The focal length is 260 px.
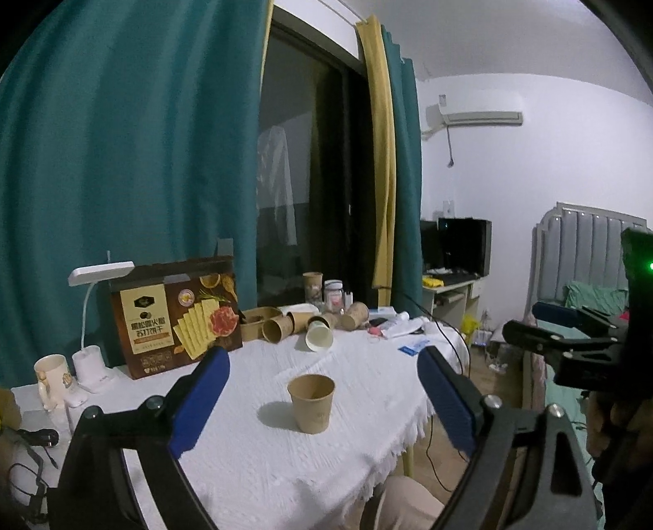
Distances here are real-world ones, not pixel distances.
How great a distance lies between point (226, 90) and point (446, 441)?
178.1 centimetres

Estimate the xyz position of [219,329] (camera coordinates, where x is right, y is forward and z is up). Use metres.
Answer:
(-0.280, 0.612, -0.166)

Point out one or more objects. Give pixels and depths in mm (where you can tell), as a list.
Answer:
- wall [512, 174]: 1711 mm
- air conditioner [483, 117]: 1721 mm
- grey padded headboard [591, 248]

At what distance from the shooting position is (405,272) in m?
1.335

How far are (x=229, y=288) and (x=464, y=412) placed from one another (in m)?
0.640

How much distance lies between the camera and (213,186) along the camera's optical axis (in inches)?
26.21

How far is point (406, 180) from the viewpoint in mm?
1283

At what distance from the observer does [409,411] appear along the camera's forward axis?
0.394m

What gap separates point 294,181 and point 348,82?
783mm

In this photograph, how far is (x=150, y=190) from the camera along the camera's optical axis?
0.532 metres

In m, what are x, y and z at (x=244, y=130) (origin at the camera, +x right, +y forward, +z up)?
(-0.237, 0.641, 0.395)

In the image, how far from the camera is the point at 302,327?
0.754 metres

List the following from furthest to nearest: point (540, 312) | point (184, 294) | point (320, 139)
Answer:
point (320, 139) → point (184, 294) → point (540, 312)

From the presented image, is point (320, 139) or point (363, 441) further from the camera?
point (320, 139)

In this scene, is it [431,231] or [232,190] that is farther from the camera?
[431,231]

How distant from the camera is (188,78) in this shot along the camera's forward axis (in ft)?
1.750

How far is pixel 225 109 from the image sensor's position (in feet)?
2.002

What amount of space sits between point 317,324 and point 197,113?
72.7cm
